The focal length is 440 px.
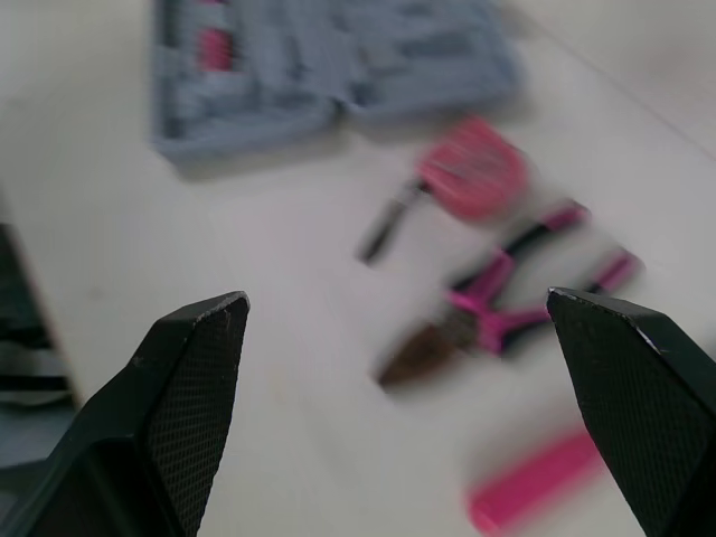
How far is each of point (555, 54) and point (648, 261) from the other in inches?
6.60

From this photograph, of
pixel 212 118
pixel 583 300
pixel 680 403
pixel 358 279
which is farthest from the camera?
pixel 212 118

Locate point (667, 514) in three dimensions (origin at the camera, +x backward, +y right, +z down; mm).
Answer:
(-64, 45, 36)

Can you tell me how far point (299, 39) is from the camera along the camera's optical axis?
0.32m

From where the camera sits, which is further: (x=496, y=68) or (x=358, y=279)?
(x=496, y=68)

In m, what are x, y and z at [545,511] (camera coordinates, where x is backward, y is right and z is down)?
(-0.190, 0.081, 0.107)

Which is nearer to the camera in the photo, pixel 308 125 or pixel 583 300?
pixel 583 300

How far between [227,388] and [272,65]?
0.900ft

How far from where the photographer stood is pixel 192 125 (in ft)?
0.96

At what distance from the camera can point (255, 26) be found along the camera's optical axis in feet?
1.06

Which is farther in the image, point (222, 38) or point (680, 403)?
point (222, 38)

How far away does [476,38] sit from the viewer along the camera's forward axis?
312 millimetres

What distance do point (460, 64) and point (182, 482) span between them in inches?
12.29

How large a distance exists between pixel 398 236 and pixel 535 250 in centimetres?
7.7

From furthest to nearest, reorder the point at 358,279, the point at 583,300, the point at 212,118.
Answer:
the point at 212,118
the point at 358,279
the point at 583,300

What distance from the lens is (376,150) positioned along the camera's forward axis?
0.28 metres

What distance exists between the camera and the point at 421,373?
22.0 centimetres

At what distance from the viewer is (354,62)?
0.31 metres

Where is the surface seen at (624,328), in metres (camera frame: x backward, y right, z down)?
(-0.073, 0.044, 0.010)

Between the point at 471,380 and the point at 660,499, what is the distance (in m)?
0.15

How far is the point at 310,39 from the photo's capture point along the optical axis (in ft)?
1.05

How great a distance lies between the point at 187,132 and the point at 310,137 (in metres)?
0.08

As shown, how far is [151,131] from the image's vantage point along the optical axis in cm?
28.8
